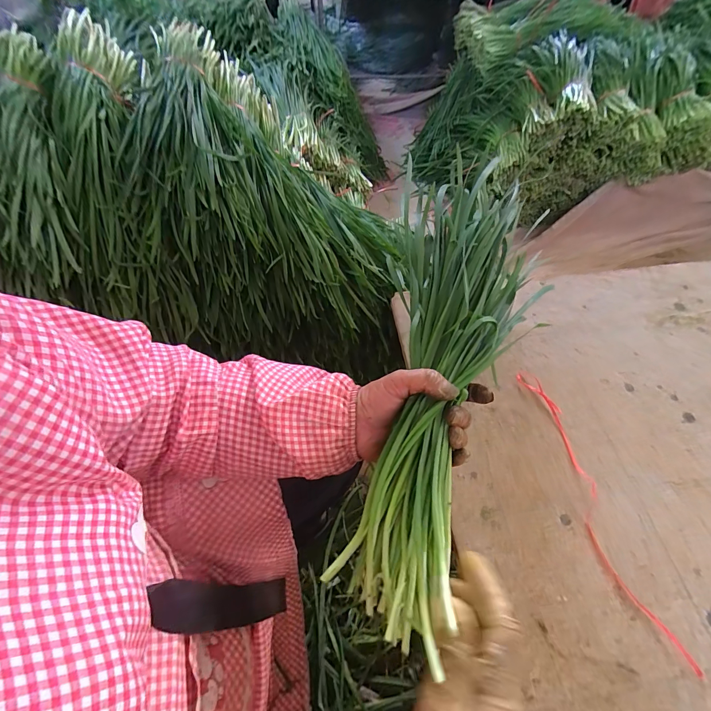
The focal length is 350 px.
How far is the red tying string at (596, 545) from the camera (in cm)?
37.0
